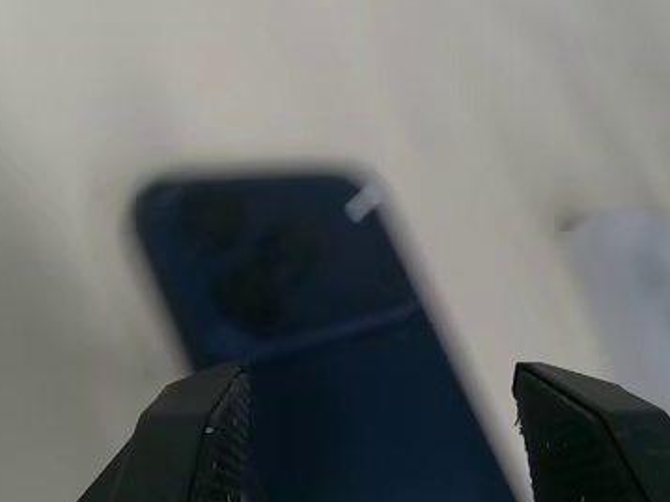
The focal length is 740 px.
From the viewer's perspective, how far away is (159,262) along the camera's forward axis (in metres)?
0.15

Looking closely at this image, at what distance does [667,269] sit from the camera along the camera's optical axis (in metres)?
0.32

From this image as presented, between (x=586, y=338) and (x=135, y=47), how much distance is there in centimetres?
16.9

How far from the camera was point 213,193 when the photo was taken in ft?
0.54

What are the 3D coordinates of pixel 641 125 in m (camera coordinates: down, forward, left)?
(-0.062, 0.381, -0.154)

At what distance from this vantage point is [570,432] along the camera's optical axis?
82mm

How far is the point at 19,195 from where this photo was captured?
139 millimetres

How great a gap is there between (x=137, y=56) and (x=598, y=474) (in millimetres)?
144

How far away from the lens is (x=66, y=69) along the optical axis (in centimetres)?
16.1

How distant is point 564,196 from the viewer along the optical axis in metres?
0.29

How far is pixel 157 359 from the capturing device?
0.14 metres

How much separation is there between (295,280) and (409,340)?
0.04 m

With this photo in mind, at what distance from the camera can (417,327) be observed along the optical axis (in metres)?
0.19

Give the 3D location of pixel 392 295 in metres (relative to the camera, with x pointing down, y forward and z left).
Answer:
(0.012, 0.187, -0.015)

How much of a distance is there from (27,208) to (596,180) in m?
0.24

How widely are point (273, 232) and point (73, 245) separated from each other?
0.152ft

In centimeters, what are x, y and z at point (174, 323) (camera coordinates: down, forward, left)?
(1.5, 14.6, 3.2)
